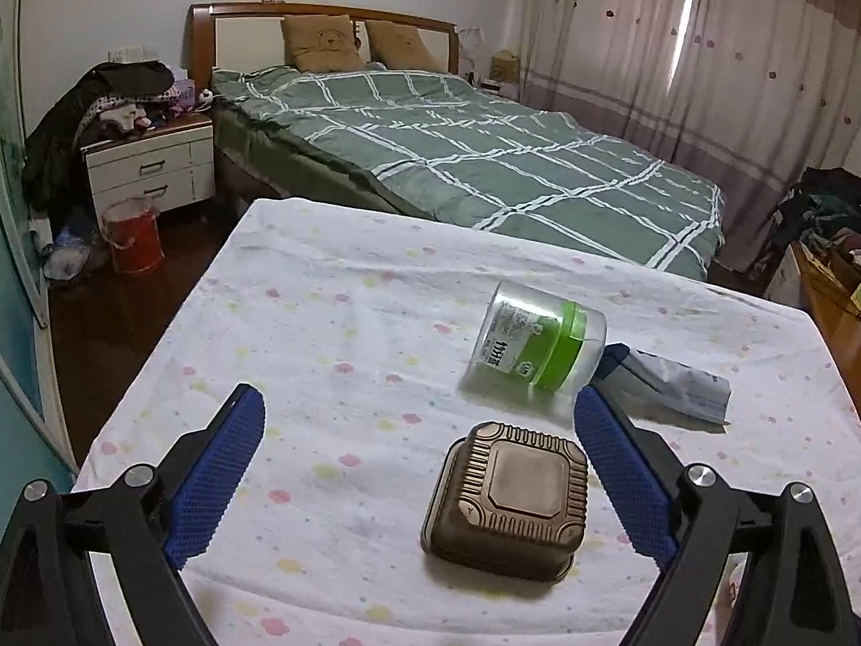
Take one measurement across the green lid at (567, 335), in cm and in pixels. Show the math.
True size ≈ 5.1 cm
Opposite edges: (548, 389), (578, 306)
Apparent size = √((578 - 548)² + (389 - 306)²) = 88 px
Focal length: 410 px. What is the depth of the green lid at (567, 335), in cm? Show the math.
Distance from the camera = focal length · true size / apparent size = 410 · 5.1 / 88 = 23.8 cm
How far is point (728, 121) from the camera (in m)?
2.05
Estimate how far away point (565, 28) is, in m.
2.63
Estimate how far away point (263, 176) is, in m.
1.36
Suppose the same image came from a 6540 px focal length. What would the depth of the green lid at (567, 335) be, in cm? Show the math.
Distance from the camera = focal length · true size / apparent size = 6540 · 5.1 / 88 = 379.0 cm
